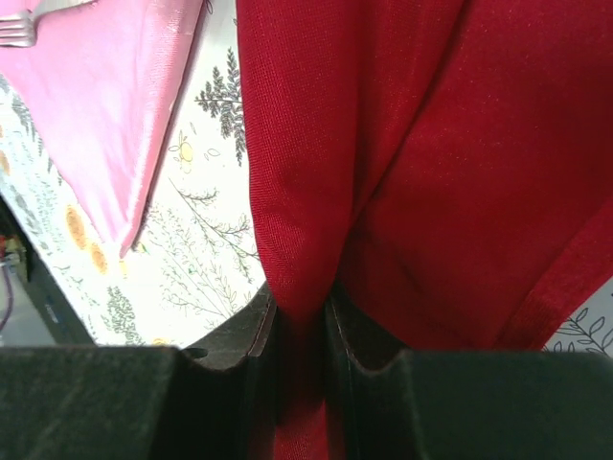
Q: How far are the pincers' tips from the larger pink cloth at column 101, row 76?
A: Around 0.176 m to the larger pink cloth at column 101, row 76.
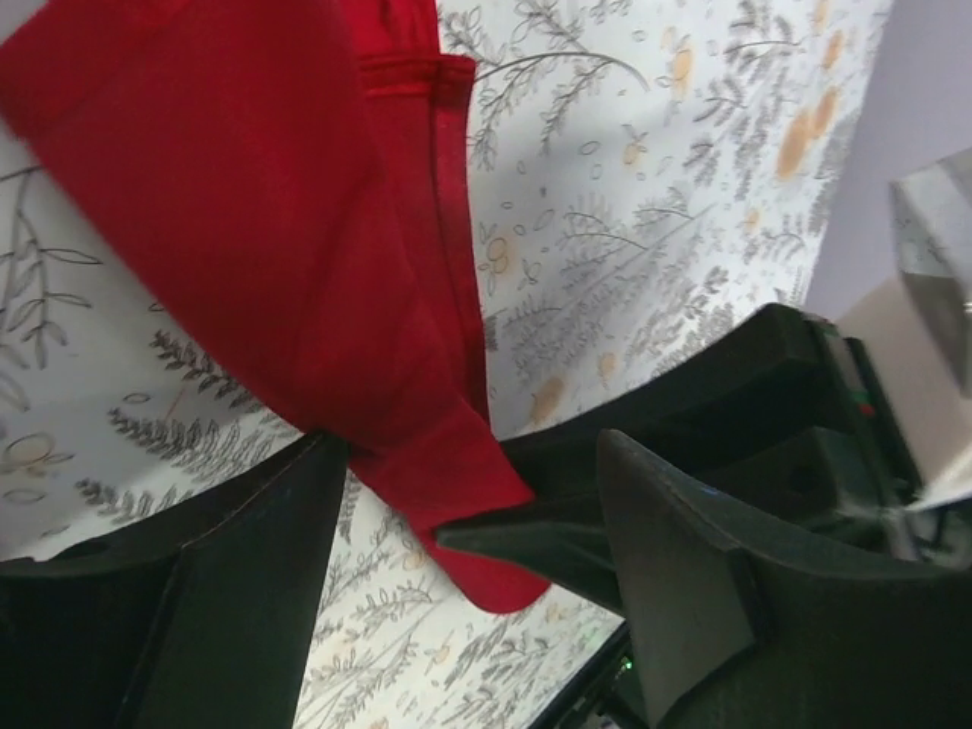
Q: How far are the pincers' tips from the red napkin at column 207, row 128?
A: Around 0.089 m to the red napkin at column 207, row 128.
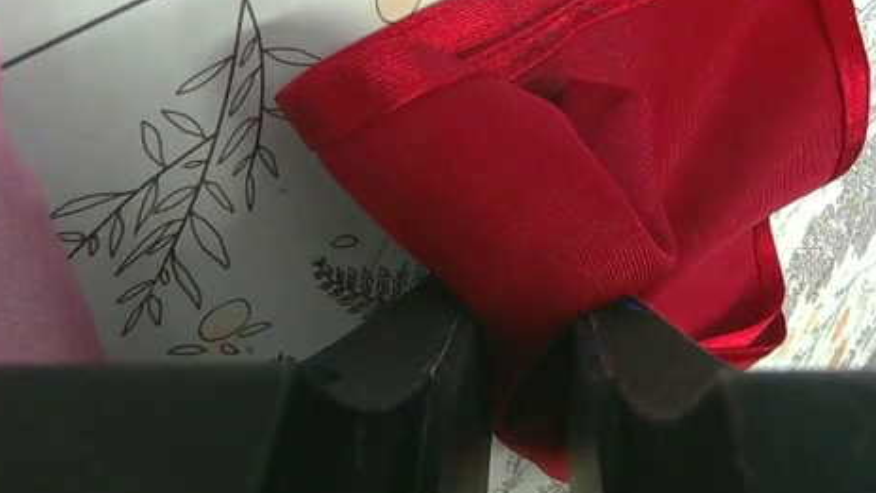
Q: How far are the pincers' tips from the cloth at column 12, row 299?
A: Around 0.089 m to the cloth at column 12, row 299.
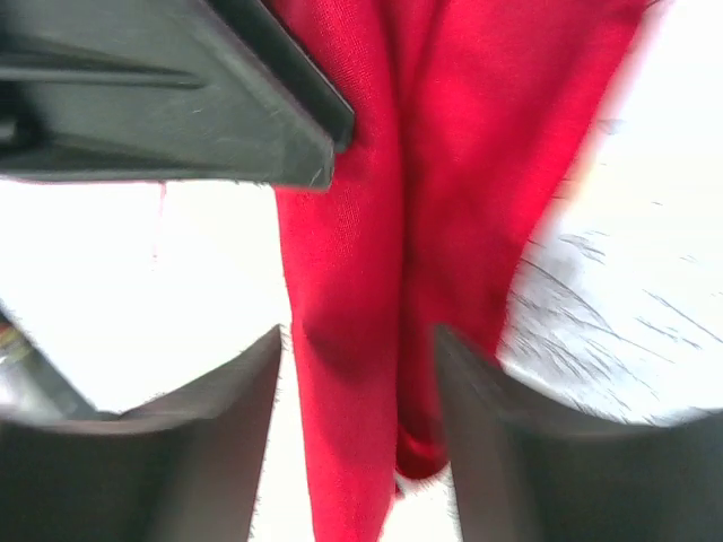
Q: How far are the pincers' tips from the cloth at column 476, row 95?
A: Around 0.083 m to the cloth at column 476, row 95.
